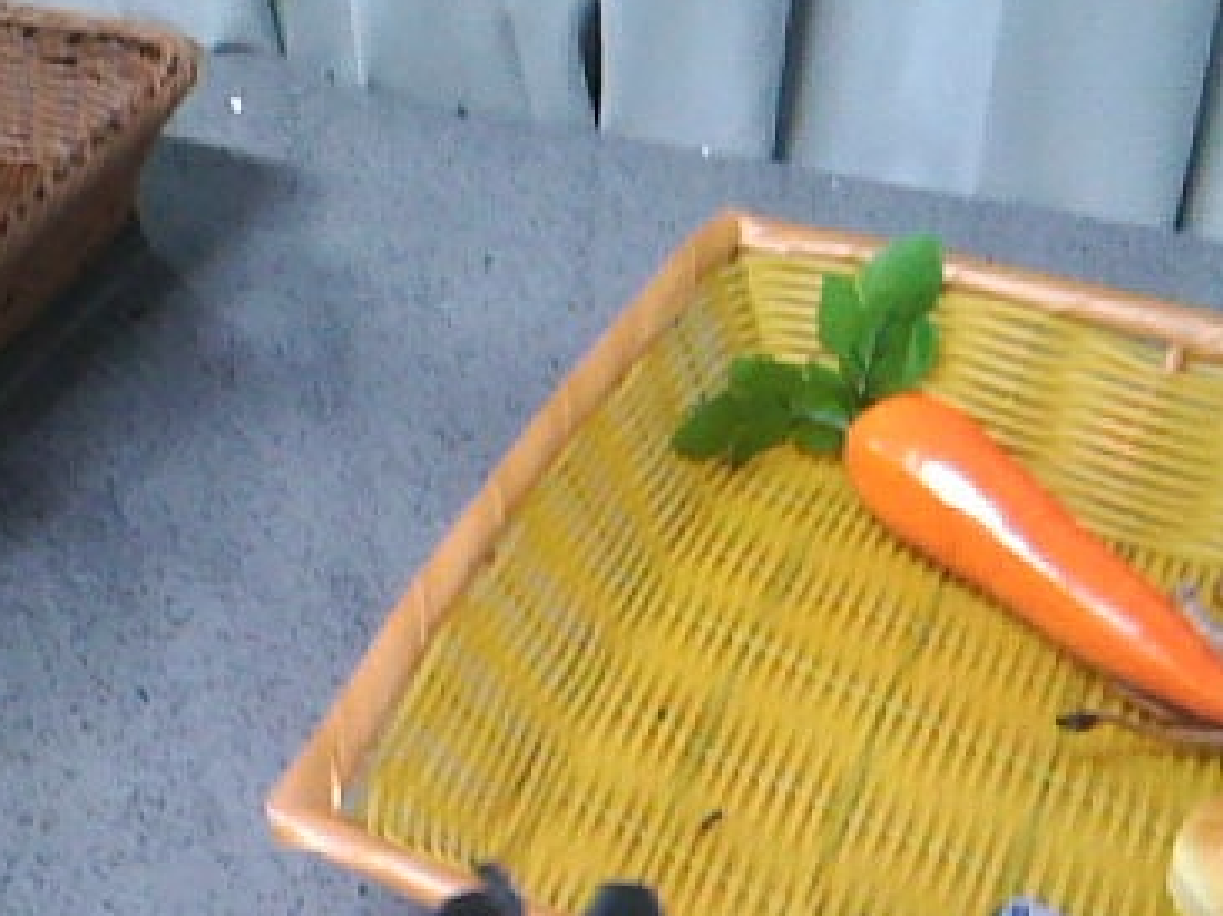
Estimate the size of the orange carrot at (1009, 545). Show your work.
Real span ~ 13.1 cm
Edge pixels: (864, 412), (1196, 717)
Span in pixels = sqrt((1196 - 864)**2 + (717 - 412)**2) = 451 px
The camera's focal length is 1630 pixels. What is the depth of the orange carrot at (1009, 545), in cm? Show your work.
Depth = focal length * real span / span in pixels = 1630 * 13.1 / 451 = 47.3 cm
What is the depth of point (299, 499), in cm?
54.9
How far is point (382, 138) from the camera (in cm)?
71.5
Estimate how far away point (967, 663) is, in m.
0.480
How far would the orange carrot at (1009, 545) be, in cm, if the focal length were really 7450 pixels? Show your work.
Depth = focal length * real span / span in pixels = 7450 * 13.1 / 451 = 216.4 cm
